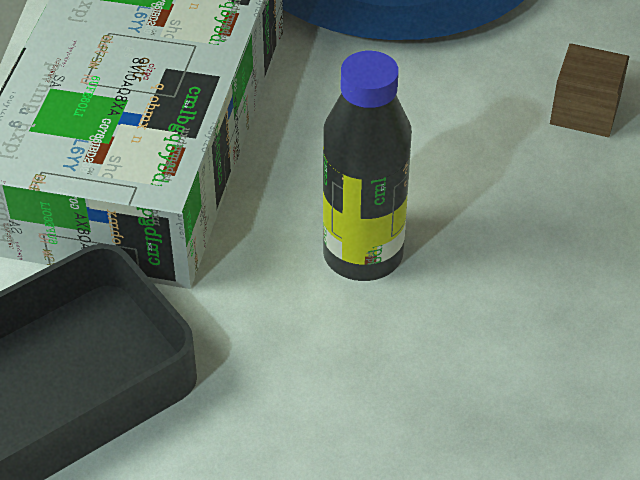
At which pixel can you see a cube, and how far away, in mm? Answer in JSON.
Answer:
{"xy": [589, 90], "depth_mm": 878}

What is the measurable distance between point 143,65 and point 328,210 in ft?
0.499

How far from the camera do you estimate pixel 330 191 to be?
2.563 ft

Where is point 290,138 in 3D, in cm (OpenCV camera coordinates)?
(-1.9, -6.5, 90.2)

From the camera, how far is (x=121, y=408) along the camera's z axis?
28.98 inches

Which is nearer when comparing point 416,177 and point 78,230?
point 78,230

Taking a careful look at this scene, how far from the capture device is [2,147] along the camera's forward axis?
31.59 inches

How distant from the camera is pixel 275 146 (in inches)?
35.31

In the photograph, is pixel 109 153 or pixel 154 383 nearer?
pixel 154 383

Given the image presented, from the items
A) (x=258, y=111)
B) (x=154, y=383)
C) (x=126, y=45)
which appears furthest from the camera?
(x=258, y=111)

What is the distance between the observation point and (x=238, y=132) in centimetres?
87.8

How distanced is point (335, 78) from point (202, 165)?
0.175 meters

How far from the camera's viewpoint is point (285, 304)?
0.811 meters

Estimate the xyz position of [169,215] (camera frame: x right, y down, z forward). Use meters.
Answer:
(-0.083, -0.013, 0.773)

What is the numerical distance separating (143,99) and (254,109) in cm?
10.6

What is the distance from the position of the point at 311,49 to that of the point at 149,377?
31.3cm

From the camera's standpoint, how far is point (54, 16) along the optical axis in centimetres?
87.9

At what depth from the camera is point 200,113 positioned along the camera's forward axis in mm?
821
